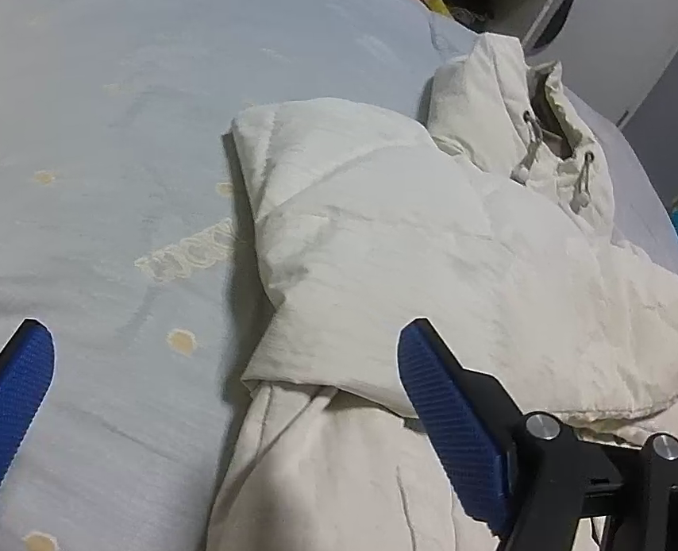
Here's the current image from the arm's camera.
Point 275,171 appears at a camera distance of 10.5 inches.
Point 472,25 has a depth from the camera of 67.3 inches.
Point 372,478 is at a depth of 6.9 inches.
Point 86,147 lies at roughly 10.3 inches from the camera.
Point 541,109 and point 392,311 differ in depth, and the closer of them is point 392,311.
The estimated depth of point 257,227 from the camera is 9.6 inches.
